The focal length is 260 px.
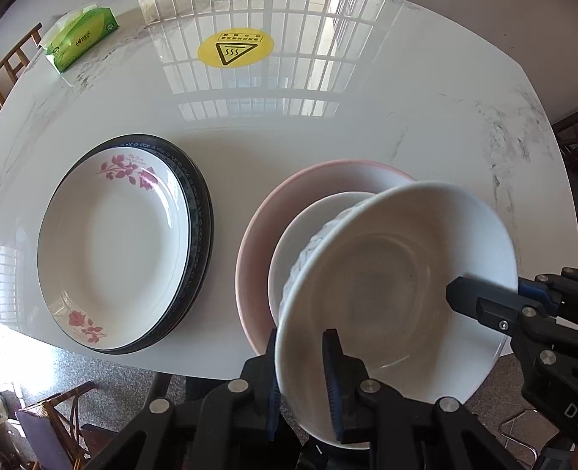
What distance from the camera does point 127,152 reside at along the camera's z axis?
0.187 meters

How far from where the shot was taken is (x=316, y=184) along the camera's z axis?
150 millimetres

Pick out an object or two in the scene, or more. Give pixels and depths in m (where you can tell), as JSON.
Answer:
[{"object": "pink plate", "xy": [264, 227], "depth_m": 0.142}, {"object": "smaller white bowl", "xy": [303, 236]}, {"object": "yellow warning sticker", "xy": [235, 50], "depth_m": 0.265}, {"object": "large white bowl", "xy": [392, 278], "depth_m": 0.135}, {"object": "white marble table", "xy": [349, 143], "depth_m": 0.246}, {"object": "floral white plate", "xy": [113, 248], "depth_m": 0.193}]

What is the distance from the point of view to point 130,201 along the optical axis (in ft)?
0.658

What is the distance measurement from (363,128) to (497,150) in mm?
223

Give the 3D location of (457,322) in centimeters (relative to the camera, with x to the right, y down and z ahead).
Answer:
(9.3, 4.6, 11.5)

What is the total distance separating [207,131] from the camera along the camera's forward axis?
0.777ft

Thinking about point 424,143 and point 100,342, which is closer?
point 100,342

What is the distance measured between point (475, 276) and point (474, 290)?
11 mm

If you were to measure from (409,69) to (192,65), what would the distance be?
289 mm

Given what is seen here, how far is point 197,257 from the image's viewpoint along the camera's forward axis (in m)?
0.180

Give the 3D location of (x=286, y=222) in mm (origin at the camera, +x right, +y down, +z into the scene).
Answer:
(-2, -7, 146)

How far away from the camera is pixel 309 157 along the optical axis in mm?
239

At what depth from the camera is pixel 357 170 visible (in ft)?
0.506

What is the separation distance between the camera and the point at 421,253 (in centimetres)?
12.5

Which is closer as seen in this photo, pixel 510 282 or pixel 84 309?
pixel 510 282

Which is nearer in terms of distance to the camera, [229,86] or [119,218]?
[119,218]

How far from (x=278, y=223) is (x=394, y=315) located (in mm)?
85
